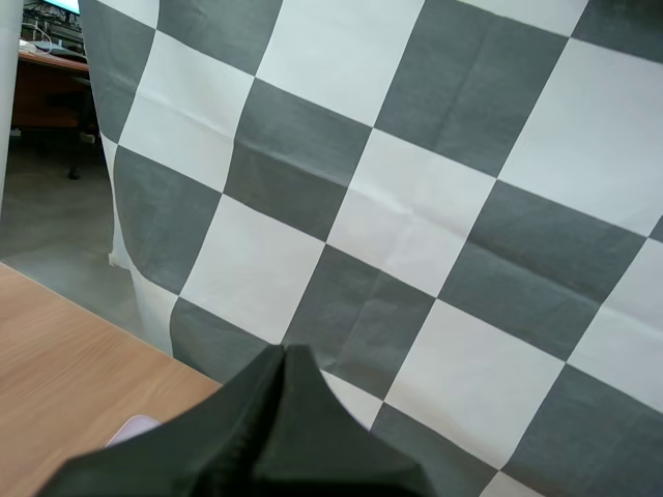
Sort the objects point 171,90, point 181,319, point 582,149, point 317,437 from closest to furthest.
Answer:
point 317,437
point 582,149
point 171,90
point 181,319

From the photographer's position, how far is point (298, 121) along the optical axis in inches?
19.18

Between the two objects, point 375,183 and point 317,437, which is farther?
point 375,183

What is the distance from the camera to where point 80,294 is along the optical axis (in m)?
1.65

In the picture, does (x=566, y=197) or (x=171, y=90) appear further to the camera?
(x=171, y=90)

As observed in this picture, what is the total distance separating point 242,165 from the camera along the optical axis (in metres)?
0.52

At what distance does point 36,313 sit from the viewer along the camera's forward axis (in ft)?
1.72

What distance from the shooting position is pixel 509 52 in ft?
1.38

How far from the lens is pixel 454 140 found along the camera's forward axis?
1.483 feet

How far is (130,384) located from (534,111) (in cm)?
56.0

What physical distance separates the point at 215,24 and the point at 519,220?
16.75 inches

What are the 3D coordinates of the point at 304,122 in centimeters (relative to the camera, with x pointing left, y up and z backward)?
(3.6, 15.8, -48.6)

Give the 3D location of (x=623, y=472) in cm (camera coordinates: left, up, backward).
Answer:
(-31.7, -24.2, -43.6)

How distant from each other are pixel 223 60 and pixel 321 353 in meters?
0.39

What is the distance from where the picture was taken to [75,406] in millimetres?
431

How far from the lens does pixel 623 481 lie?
43.8 centimetres

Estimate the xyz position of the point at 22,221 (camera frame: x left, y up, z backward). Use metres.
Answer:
(1.543, 0.156, -1.966)

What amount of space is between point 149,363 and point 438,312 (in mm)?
379

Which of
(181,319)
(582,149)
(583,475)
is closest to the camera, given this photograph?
(582,149)

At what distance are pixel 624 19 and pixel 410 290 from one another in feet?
1.15

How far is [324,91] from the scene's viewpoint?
0.47 metres

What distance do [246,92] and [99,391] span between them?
0.39 meters

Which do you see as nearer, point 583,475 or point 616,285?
point 616,285
